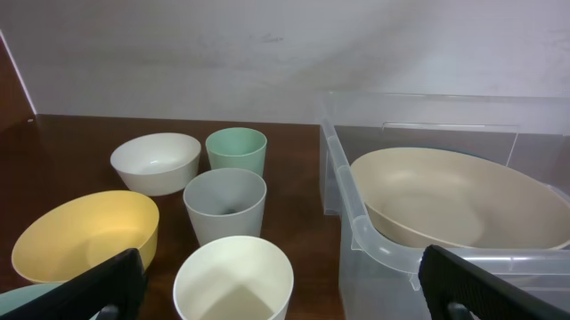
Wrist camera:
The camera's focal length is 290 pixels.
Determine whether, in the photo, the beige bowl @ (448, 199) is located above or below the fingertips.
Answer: Above
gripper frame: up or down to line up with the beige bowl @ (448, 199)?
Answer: Down
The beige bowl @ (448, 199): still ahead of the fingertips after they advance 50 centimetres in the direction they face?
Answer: No
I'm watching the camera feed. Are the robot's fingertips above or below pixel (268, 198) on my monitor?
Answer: Below
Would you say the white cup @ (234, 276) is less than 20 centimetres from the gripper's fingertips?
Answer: Yes
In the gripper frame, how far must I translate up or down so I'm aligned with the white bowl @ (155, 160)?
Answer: Down: 12.6 centimetres
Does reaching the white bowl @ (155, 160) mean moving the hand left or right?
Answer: Left
